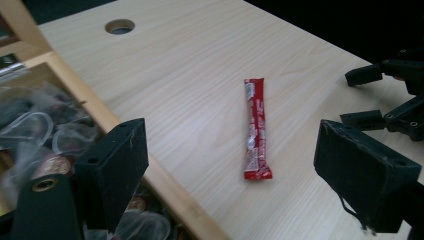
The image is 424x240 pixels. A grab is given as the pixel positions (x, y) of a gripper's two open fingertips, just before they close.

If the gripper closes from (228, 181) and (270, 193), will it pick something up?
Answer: No

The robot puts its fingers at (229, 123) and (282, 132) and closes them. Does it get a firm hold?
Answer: Yes

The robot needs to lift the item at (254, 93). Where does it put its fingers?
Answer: [[239, 119], [271, 123]]

